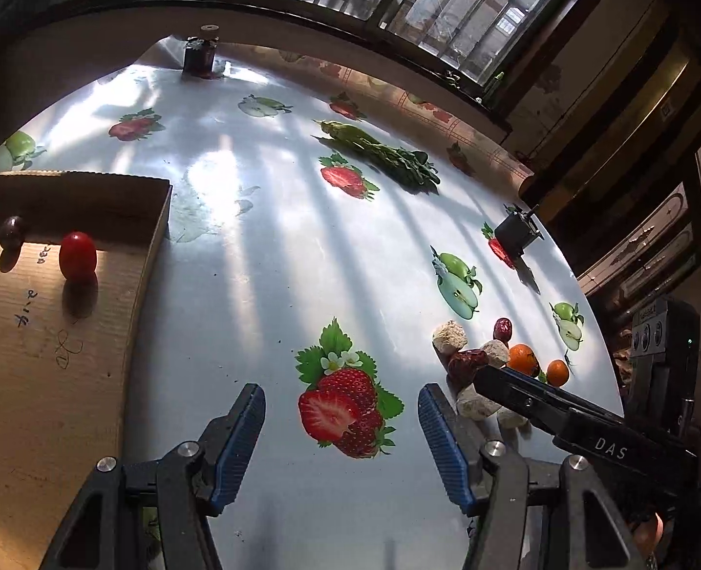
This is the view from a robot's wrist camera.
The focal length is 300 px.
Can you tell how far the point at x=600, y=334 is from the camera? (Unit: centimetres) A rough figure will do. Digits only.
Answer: 37
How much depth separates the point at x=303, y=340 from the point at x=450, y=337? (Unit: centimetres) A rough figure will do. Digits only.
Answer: 4
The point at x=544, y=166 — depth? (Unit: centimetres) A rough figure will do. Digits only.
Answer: 119
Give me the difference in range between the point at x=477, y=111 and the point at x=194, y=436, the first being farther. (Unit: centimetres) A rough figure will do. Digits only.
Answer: 95
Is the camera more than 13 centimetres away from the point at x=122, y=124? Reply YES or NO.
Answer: YES
